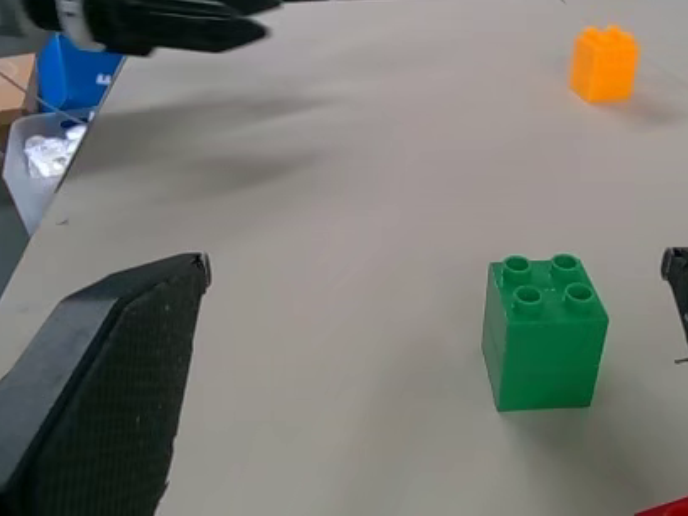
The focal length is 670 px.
Please tell me the depth of the spot at pixel (301, 468) as seen from the camera. Reply in plain English.
That's 7.9 inches.
Please tell me the depth of the green cube at (545, 331) as seen from the camera. Reply in plain English.
That's 7.6 inches.
Please tell me the depth of the spot at pixel (95, 165) as seen from the camera. Reply in plain English.
That's 14.4 inches.
Please tell me the depth of the spot at pixel (108, 384) as seen from the camera. Reply in plain English.
That's 2.9 inches.
Please tell me the depth of the spot at pixel (493, 437) as seen from the camera. Reply in plain English.
That's 8.1 inches.
Please tell me the depth of the spot at pixel (142, 79) as seen from the camera. Reply in plain English.
That's 18.6 inches.
Of the spot at pixel (164, 197) and the spot at pixel (95, 405), which one is farther from the camera? Reply in plain English.
The spot at pixel (164, 197).
Please give distance of the spot at pixel (95, 165) from the green cube at (545, 331). Reply in plain English.
About 10.5 inches apart.
